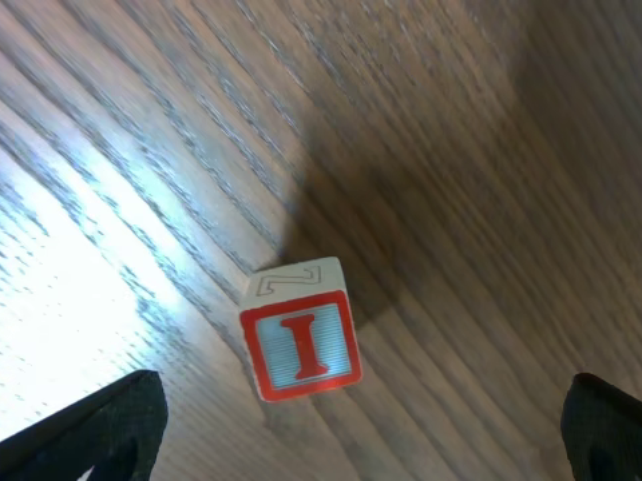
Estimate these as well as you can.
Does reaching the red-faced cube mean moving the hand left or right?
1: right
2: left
2: left
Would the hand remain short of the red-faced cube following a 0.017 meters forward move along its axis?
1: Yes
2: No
1: Yes
